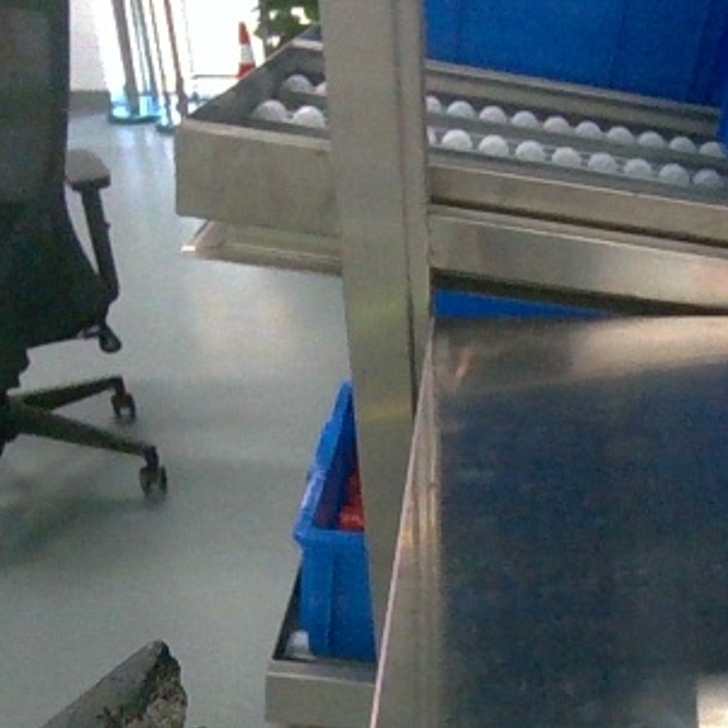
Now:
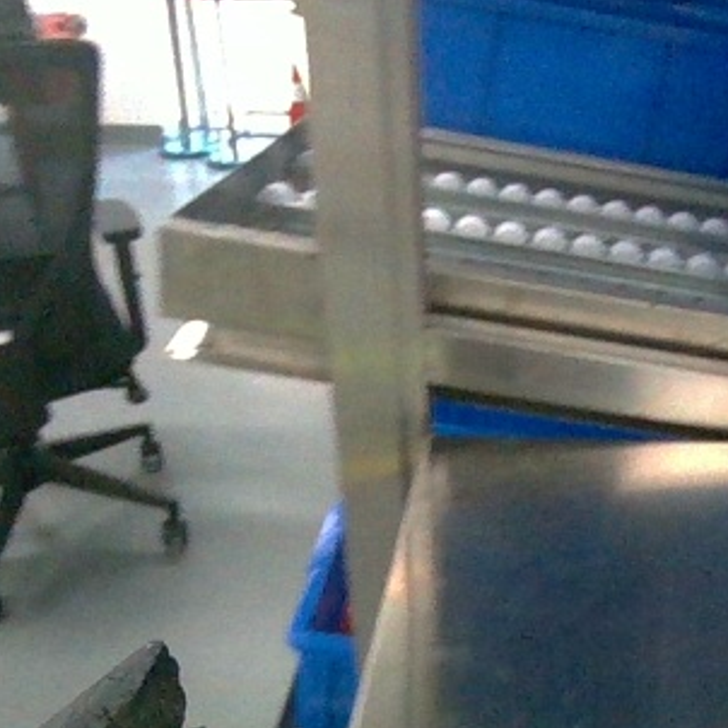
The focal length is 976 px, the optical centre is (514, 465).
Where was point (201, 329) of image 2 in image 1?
[212, 228]
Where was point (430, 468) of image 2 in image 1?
[438, 346]
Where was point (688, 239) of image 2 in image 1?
[658, 154]
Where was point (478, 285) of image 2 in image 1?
[476, 178]
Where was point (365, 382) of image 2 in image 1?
[375, 264]
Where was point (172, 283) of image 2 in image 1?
[186, 182]
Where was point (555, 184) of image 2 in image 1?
[530, 108]
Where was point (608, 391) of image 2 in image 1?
[598, 272]
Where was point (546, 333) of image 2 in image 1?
[538, 222]
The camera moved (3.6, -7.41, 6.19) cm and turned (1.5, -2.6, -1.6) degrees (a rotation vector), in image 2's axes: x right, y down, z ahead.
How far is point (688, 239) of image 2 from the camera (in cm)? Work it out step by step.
Match in image 1: (658, 154)
Lens distortion: small
Without the rotation = (658, 154) rotated by (-1.5, 2.6, 1.6) degrees = (711, 184)
Parallax in y = 184 - 239 = -55 px
Pixels from centre = 184 - 465 = -281 px
Depth = (focal length * move down - pixels from centre * move ahead) / parallax = (976 * (-7.41) - (-281) * 6.19) / (-55) = (-7232.16 - (-1739.39)) / (-55) = -5492.77 / (-55) = 99.9 cm
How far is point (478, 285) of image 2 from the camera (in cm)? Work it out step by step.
Match in image 1: (476, 178)
Lens distortion: small
Without the rotation = (476, 178) rotated by (-1.5, 2.6, 1.6) degrees = (528, 205)
Parallax in y = 205 - 285 = -80 px
Pixels from centre = 205 - 465 = -260 px
Depth = (focal length * move down - pixels from centre * move ahead) / parallax = (976 * (-7.41) - (-260) * 6.19) / (-80) = (-7232.16 - (-1609.4)) / (-80) = -5622.76 / (-80) = 70.3 cm
